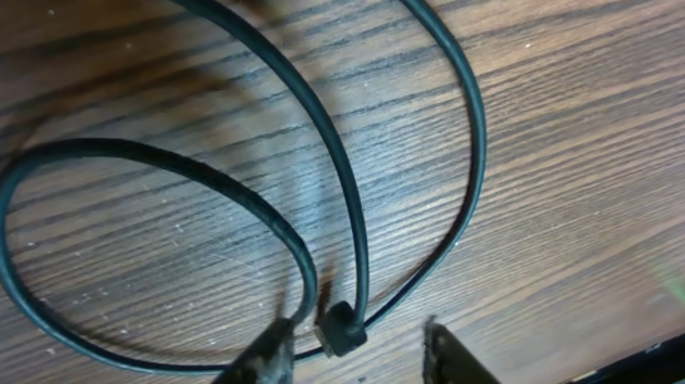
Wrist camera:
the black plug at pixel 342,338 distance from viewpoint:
13.6 centimeters
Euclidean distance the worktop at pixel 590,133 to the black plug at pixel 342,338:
10.3 centimeters
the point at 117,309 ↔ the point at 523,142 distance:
12.8 centimeters
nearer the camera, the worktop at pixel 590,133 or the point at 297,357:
the worktop at pixel 590,133
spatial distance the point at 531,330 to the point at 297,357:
13.7 centimeters
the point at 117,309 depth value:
12.0 centimeters
